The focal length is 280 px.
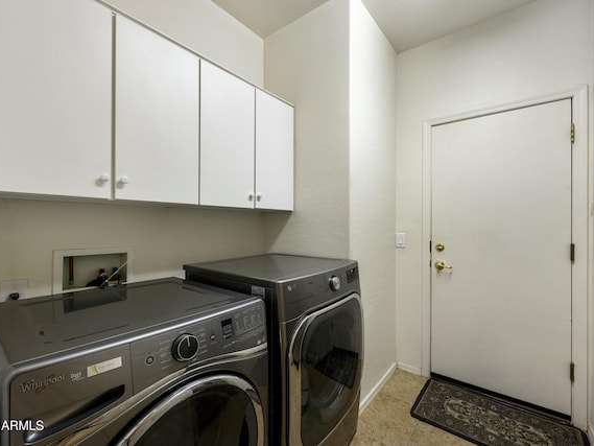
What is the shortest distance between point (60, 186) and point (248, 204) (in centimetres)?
82

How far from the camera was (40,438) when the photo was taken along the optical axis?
579 millimetres

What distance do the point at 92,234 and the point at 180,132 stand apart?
0.63 metres

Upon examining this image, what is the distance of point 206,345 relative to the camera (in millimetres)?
848

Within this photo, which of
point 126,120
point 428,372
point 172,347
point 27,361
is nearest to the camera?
point 27,361

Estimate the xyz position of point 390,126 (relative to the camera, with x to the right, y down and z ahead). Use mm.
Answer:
(756, -769, 2236)

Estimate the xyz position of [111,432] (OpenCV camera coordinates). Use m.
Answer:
(-0.43, 0.48, 0.66)

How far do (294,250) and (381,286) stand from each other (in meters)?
0.72

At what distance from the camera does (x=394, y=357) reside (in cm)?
231

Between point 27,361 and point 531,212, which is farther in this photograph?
point 531,212

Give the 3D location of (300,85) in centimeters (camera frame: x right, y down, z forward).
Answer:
(2, -94, 192)

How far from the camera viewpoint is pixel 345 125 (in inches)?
68.1

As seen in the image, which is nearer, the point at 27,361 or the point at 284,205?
the point at 27,361

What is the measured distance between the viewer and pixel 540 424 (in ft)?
5.40

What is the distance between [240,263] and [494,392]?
1.96m

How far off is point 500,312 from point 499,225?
1.98ft

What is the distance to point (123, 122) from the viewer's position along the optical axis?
109 cm

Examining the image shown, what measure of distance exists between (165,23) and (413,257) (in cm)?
226

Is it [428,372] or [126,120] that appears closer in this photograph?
[126,120]

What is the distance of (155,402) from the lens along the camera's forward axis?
2.39 ft

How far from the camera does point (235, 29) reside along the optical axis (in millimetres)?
1924

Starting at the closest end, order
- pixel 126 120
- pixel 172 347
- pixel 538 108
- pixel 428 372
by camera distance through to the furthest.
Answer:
pixel 172 347 → pixel 126 120 → pixel 538 108 → pixel 428 372

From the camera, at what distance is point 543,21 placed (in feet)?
5.73
